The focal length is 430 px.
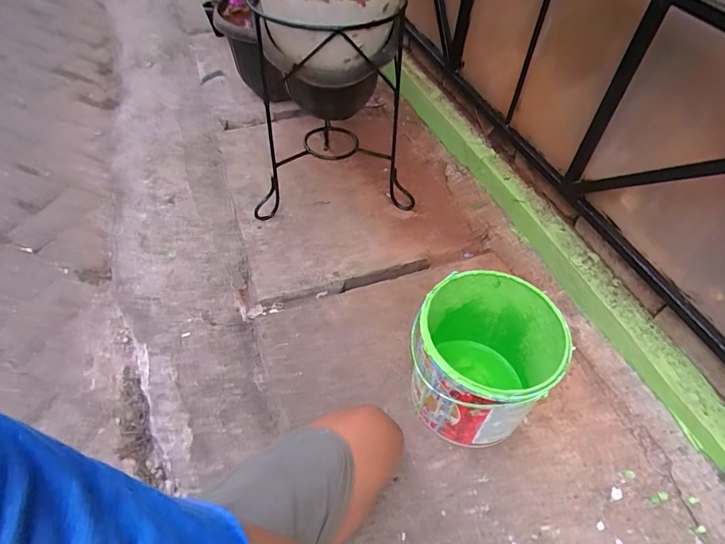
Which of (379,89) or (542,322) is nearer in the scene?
(542,322)

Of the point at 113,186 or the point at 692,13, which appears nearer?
the point at 692,13

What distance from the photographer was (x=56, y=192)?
1154 millimetres

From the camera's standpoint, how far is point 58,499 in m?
0.157

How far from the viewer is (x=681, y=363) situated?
2.170 ft

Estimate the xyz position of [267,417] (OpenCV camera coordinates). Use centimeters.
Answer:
(-14.8, 22.6, 67.6)

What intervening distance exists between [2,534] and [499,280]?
1.860 feet

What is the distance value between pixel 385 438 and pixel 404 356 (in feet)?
0.627

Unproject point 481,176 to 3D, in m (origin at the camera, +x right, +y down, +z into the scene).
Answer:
(0.276, -0.223, 1.000)

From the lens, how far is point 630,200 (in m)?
0.699

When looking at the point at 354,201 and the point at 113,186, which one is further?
the point at 113,186

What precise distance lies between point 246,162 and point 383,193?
1.188 ft

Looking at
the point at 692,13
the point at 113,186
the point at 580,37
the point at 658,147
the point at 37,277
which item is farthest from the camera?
the point at 113,186

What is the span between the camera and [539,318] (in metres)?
0.600

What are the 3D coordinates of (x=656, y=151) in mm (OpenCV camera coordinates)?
(442, -180, 643)

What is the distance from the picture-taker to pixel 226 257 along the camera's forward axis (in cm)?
88.4

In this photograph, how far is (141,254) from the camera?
0.952 metres

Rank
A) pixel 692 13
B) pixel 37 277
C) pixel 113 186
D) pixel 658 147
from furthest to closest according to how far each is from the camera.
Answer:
pixel 113 186 → pixel 37 277 → pixel 658 147 → pixel 692 13

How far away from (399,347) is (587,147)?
0.470 m

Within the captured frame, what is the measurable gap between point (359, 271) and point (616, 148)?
492 mm

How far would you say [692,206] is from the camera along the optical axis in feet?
2.007

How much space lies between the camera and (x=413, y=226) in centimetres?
95.2

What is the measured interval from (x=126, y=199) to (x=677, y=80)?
1135mm
